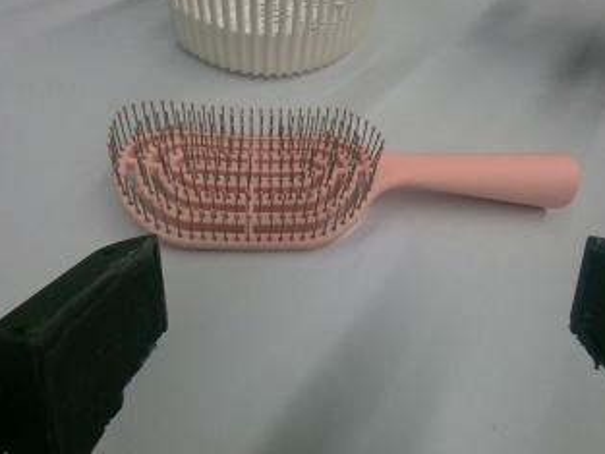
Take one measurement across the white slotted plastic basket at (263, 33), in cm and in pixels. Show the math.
Physical span ≈ 12.3 cm
Opposite edges: (176, 33), (364, 33)
Apparent span = 364 - 176 = 188 px
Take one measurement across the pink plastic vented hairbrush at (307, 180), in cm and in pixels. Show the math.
Physical span ≈ 22.0 cm
Opposite edges: (115, 173), (577, 190)
Apparent span = √((577 - 115)² + (190 - 173)²) = 462 px
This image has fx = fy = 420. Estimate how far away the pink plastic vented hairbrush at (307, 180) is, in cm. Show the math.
Depth = focal length · physical span / apparent span = 420 · 22.0 / 462 = 20.0 cm
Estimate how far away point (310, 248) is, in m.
0.194
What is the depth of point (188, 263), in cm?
18.4
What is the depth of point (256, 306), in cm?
17.5
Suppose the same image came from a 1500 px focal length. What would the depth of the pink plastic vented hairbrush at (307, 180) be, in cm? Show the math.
Depth = focal length · physical span / apparent span = 1500 · 22.0 / 462 = 71.4 cm
